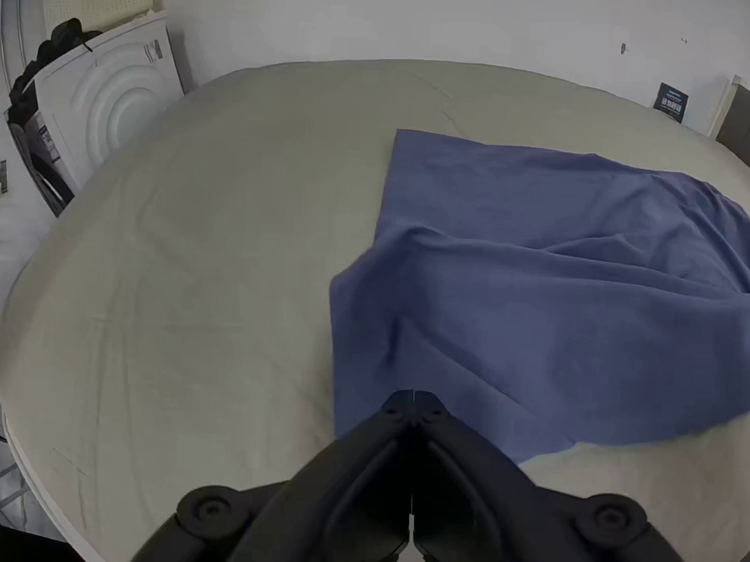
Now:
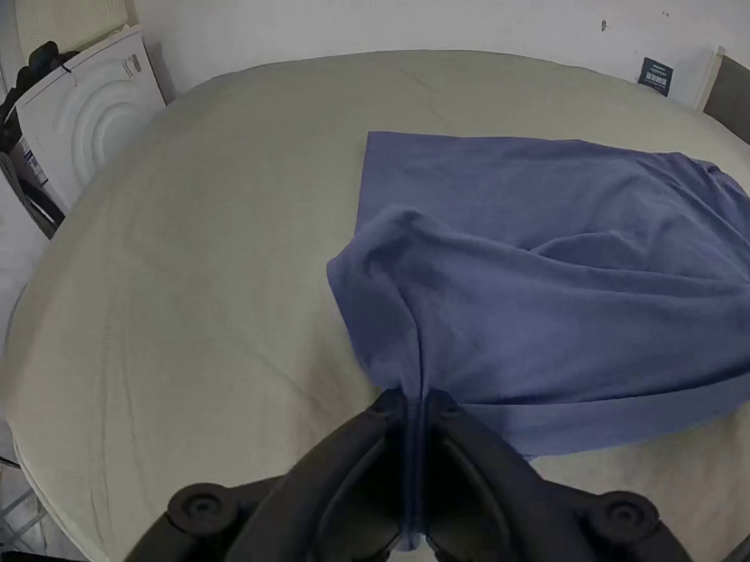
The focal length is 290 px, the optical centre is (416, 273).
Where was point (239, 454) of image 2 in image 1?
[239, 454]
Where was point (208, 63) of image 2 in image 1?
[229, 57]
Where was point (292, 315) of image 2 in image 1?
[303, 314]
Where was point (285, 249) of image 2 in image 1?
[300, 247]
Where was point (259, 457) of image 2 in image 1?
[259, 459]
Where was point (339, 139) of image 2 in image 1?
[359, 142]
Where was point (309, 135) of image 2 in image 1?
[328, 135]
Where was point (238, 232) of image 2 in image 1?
[251, 226]
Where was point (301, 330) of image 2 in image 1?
[312, 331]
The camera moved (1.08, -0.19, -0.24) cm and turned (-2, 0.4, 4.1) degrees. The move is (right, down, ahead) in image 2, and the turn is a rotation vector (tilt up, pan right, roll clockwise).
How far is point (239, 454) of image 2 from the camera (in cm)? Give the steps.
Match in image 1: (239, 454)
Lens distortion: too large to triangulate
Depth ≈ 13.3 cm
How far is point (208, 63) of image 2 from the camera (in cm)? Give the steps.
Match in image 1: (229, 57)
Lens distortion: too large to triangulate
Depth ≈ 69.8 cm
